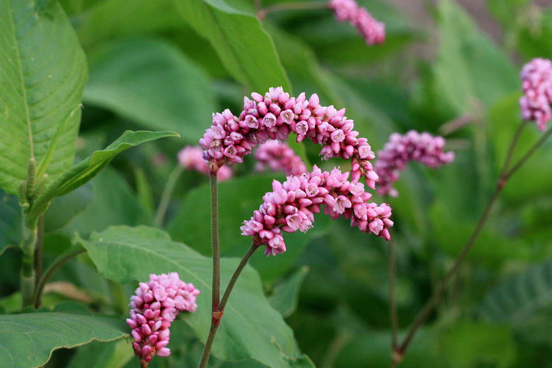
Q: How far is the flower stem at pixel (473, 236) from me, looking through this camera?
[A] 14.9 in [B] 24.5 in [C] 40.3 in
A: A
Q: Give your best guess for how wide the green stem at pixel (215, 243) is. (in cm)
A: 0.2 cm
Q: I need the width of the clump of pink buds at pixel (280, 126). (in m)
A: 0.013 m
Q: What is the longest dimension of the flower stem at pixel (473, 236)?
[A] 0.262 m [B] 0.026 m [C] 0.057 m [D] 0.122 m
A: D
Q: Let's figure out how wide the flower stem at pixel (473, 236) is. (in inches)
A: 0.1 in
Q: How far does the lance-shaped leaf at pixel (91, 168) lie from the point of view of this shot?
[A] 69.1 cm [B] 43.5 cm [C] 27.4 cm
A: C
